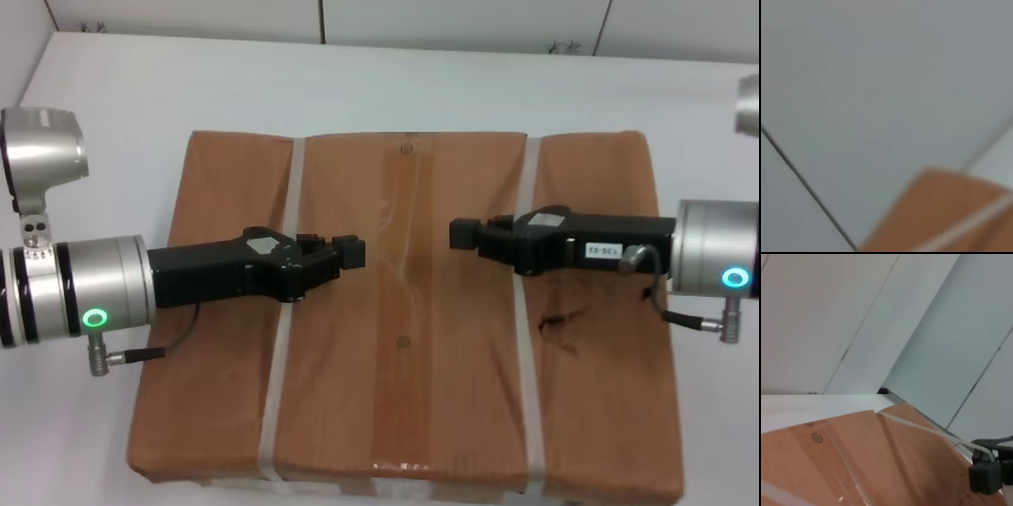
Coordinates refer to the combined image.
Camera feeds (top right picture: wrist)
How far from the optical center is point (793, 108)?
85.2 cm

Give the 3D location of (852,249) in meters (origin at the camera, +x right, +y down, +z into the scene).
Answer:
(-0.042, 0.152, 0.917)

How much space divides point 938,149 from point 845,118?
0.138 m

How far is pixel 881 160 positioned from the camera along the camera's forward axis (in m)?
0.918

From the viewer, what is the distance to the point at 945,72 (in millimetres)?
941

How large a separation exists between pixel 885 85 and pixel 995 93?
0.158 metres

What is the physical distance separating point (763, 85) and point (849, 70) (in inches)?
4.19

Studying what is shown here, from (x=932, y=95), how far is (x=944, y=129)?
0.159 ft

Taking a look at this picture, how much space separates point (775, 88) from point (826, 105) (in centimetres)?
6.9

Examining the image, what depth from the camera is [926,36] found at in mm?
919

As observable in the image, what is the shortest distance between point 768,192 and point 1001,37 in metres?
0.356

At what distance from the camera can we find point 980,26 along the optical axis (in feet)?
3.127

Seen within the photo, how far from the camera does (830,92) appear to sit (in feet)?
2.855

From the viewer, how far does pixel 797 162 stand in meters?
0.866

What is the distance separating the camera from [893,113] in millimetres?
915

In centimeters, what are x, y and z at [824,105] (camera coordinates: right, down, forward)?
(-7.3, -2.5, 86.9)

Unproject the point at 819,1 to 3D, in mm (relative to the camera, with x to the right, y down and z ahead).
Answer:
(-77, -141, 845)

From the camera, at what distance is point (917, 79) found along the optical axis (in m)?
0.923
